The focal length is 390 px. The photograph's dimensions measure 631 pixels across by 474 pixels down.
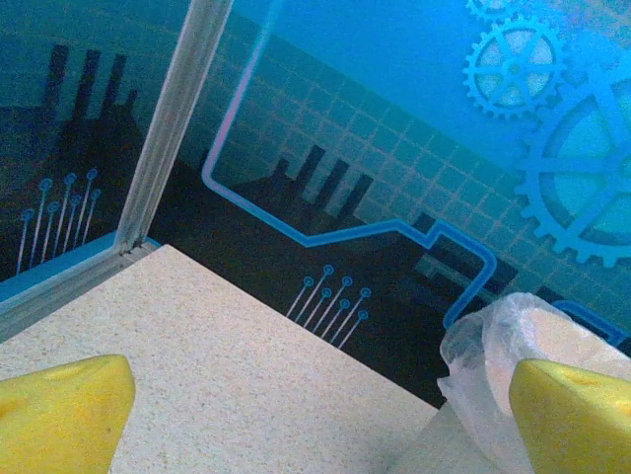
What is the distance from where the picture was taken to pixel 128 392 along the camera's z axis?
9.3cm

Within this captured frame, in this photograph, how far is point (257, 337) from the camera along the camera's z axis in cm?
61.7

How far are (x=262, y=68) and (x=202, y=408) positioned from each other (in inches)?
18.75

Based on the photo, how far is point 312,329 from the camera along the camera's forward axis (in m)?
0.697

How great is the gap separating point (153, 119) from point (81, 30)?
200mm

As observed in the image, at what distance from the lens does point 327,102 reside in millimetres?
567

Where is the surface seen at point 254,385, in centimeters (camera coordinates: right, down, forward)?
(-8.5, 20.8, 53.4)

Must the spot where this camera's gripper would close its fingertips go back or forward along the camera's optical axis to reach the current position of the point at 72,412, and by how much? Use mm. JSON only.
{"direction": "back", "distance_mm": 20}

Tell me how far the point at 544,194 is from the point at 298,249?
0.381 m

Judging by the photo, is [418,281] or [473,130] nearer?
[473,130]

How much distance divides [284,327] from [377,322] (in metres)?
0.161

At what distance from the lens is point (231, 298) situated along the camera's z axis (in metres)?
0.664

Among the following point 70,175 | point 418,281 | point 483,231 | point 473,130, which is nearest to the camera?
point 70,175

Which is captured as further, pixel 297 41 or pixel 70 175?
pixel 297 41

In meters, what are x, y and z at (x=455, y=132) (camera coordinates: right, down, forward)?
(0.198, -0.146, 0.541)

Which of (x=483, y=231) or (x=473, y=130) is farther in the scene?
(x=483, y=231)

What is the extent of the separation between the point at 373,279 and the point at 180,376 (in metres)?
0.326

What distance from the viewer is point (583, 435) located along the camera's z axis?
2.70 inches

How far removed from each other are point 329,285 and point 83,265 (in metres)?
0.391

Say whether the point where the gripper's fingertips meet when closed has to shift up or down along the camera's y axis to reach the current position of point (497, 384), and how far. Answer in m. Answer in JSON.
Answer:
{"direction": "down", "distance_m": 0.084}

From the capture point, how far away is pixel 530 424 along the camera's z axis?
85 mm

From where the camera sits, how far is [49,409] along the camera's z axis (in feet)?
0.219

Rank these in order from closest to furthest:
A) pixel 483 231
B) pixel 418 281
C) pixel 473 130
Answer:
pixel 473 130, pixel 483 231, pixel 418 281

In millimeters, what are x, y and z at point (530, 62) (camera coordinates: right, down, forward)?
(280, -226, 494)

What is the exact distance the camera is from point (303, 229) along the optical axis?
2.096ft

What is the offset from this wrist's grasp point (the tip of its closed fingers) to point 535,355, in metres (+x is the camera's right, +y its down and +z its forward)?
(0.172, 0.059, 0.206)

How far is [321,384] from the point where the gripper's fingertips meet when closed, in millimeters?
543
